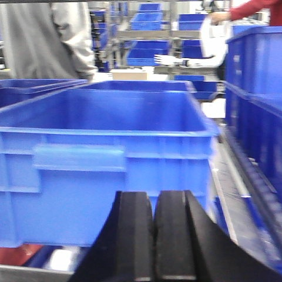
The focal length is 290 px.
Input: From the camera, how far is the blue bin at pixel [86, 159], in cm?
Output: I'd say 33.8 cm.
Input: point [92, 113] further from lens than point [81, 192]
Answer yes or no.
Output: yes
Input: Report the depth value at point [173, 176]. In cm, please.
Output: Depth: 35.3 cm.
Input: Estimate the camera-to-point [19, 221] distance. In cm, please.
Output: Estimated at 38.6 cm.
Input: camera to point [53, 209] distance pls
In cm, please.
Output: Somewhere near 37.7 cm.
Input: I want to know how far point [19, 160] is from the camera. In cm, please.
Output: 35.6 cm.
